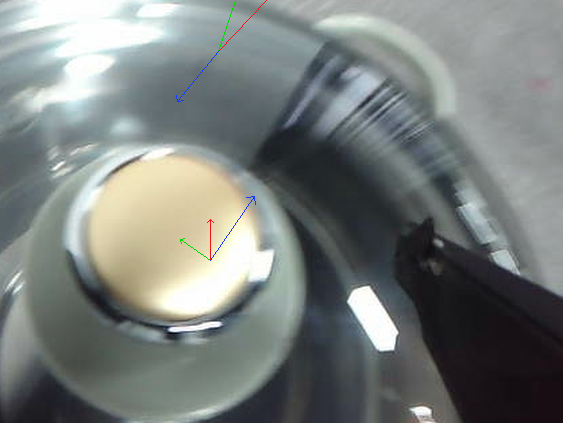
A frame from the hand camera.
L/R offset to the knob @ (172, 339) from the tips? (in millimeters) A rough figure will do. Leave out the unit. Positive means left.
+5

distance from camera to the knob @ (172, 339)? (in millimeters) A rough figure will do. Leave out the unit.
135

